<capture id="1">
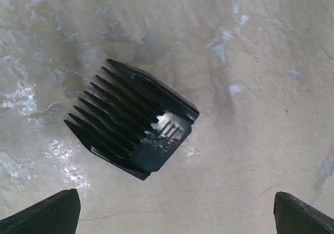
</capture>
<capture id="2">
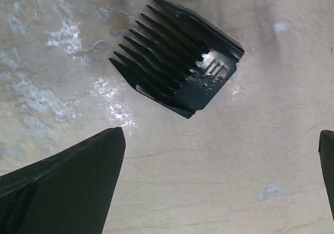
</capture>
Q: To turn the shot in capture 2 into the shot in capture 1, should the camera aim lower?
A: no
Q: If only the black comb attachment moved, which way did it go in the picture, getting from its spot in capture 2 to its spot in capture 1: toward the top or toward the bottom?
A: toward the bottom
